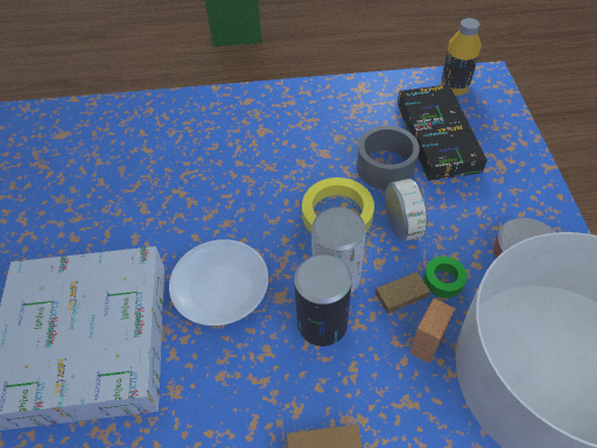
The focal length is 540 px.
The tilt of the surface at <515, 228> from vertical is 89 deg.
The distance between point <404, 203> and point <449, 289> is 0.129 meters.
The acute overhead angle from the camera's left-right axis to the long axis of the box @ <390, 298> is 24 deg.
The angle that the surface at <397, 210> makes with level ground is 89 deg.
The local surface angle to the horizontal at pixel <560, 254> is 89 deg.
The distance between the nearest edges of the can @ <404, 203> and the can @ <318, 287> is 0.128 meters.
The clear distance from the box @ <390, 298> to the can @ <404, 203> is 0.047 meters.
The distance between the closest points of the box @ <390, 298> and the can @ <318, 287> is 0.052 meters.
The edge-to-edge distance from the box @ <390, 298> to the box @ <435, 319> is 0.033 meters.
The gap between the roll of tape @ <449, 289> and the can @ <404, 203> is 0.035 meters.
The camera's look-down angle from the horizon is 53 deg.
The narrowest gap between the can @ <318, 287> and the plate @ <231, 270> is 0.051 meters.
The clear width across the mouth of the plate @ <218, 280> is 0.129 meters.
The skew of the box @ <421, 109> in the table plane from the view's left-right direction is 81 deg.
